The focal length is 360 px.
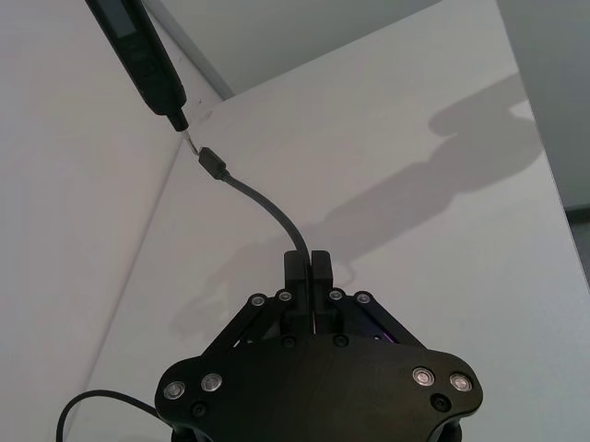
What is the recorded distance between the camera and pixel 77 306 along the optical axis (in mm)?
481

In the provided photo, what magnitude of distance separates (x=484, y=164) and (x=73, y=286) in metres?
0.52

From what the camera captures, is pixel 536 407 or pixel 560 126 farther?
pixel 560 126

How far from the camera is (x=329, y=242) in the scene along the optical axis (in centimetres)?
36.2

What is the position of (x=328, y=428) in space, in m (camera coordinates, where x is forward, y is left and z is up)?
(0.087, -0.008, -0.050)

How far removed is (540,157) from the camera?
308 millimetres

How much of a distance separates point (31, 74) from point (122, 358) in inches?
16.50

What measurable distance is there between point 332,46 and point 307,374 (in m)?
0.69

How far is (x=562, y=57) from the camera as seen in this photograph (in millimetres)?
663

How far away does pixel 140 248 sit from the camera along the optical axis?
1.986ft

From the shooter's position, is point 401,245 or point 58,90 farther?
point 58,90

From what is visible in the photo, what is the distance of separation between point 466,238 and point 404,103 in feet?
0.68

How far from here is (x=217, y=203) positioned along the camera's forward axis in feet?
1.74

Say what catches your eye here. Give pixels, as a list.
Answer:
- black cord [266, 205]
- small dark plug [213, 164]

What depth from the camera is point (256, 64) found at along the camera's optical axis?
739 mm

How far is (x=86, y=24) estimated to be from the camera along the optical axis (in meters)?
0.62

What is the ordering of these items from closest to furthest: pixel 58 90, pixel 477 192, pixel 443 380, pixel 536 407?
pixel 443 380
pixel 536 407
pixel 477 192
pixel 58 90

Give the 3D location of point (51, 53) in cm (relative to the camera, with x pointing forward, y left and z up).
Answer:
(54.7, 37.1, 25.8)
